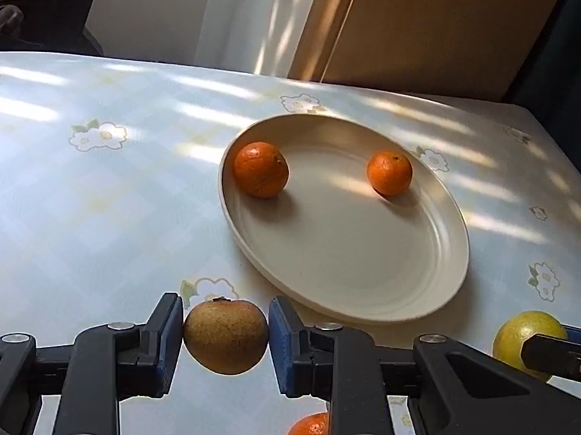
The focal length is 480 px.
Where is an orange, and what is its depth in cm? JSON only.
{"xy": [261, 170], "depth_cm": 33.0}
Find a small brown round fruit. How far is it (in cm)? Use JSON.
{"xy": [226, 332], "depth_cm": 14.3}
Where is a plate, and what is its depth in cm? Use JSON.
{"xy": [354, 254], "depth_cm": 33.3}
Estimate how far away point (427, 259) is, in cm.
34.1
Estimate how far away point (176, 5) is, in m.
1.05
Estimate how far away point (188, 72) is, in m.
0.46
